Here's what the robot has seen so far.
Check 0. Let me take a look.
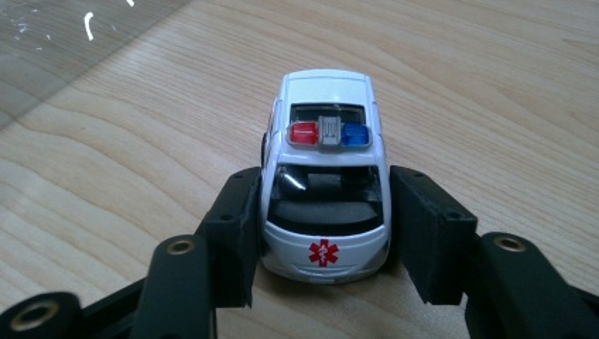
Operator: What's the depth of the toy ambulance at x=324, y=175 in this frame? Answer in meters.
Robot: 0.081 metres
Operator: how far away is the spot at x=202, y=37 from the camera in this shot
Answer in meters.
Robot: 0.167 metres
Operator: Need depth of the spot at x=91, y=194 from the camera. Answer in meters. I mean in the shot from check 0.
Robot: 0.117 metres
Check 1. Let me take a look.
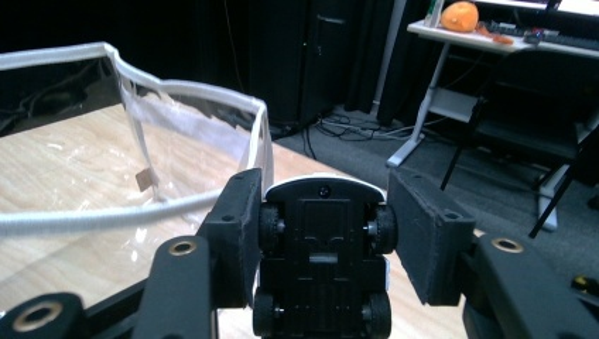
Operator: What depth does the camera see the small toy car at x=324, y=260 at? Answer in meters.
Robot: 0.092 metres
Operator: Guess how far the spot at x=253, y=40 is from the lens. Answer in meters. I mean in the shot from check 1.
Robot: 1.521 metres
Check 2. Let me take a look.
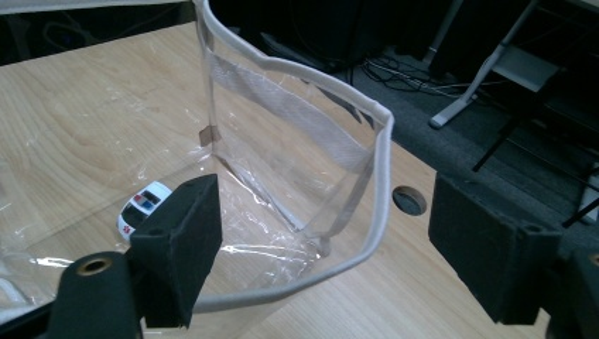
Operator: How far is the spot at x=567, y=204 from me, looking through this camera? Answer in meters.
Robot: 1.336 metres
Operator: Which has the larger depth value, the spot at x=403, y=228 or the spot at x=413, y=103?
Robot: the spot at x=413, y=103
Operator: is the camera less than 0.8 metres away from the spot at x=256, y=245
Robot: yep
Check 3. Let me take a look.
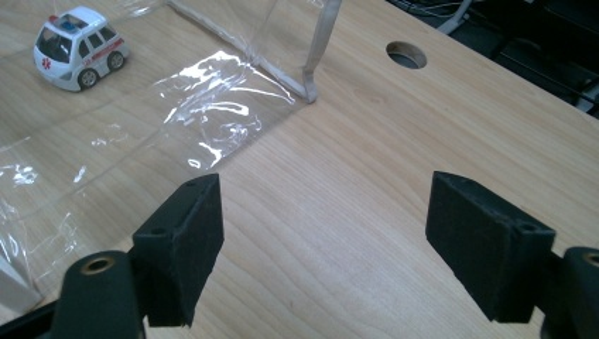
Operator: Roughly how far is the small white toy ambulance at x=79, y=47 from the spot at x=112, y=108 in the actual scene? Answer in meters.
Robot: 0.047 metres
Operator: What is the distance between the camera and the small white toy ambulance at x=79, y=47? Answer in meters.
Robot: 0.224 metres
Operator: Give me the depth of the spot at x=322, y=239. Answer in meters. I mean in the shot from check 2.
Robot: 0.333 metres
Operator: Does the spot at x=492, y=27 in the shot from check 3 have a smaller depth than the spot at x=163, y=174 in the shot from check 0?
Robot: nope
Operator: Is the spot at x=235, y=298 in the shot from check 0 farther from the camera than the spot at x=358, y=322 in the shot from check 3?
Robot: nope
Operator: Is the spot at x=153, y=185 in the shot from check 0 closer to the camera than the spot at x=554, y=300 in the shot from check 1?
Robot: nope
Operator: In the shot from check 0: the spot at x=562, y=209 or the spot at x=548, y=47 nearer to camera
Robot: the spot at x=562, y=209
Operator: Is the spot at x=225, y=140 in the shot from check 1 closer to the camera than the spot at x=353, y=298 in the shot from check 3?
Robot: nope
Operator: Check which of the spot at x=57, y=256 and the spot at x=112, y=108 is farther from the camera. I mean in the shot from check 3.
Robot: the spot at x=112, y=108
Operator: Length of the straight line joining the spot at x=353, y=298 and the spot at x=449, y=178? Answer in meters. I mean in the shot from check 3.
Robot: 0.131 metres
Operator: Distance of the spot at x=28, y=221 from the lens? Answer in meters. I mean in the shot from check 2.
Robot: 0.307 metres
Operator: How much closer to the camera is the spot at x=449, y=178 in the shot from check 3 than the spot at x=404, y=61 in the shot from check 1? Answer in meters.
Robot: 1.734 metres
